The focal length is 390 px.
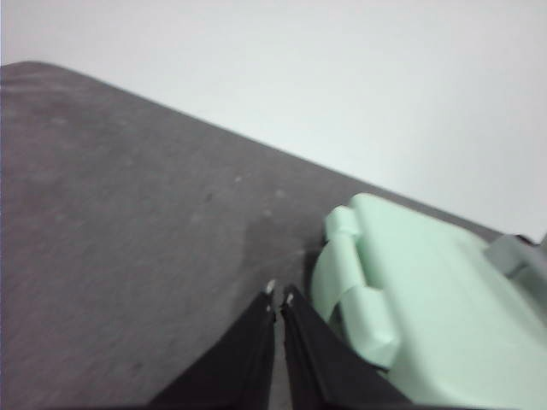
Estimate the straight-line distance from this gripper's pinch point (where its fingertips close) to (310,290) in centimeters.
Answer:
26.9

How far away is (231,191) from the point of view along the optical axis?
50.6 cm

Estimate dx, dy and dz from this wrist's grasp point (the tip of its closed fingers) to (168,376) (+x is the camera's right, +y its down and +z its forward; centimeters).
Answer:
(-7.3, 8.1, 12.9)

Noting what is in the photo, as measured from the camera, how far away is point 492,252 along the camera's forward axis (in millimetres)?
378

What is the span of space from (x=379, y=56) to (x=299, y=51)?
0.136m

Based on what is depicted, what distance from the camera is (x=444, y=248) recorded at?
0.370 metres

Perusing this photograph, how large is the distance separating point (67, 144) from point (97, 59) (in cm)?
27.9

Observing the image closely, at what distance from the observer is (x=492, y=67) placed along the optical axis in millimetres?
670

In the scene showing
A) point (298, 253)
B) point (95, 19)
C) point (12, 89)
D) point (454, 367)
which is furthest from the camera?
point (95, 19)

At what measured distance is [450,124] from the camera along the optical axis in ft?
2.345

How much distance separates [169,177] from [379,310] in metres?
0.317

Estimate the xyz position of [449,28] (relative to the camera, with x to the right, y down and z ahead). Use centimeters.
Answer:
(27.9, -29.1, 64.1)

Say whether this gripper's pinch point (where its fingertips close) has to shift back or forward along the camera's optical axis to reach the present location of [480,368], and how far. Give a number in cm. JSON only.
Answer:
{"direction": "forward", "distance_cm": 10.7}

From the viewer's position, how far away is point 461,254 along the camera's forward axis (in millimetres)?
371

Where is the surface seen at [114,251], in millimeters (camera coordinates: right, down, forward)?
(-141, 39, 330)

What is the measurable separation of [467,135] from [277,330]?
0.582m

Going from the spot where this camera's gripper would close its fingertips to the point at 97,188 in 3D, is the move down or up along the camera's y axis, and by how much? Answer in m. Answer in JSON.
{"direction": "up", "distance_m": 0.047}

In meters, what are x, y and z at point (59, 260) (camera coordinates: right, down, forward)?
(-0.170, 0.042, 0.301)

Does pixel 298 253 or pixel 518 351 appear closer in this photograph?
pixel 518 351

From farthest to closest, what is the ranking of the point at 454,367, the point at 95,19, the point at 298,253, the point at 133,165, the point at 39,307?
the point at 95,19 → the point at 133,165 → the point at 298,253 → the point at 39,307 → the point at 454,367

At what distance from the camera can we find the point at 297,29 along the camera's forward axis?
64.1 centimetres

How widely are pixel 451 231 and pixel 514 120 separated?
0.422m

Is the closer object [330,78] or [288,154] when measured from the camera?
[330,78]

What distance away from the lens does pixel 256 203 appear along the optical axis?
50.4 cm

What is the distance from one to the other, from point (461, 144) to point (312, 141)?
0.923ft

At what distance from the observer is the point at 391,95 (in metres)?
0.690

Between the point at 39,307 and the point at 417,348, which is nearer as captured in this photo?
the point at 417,348
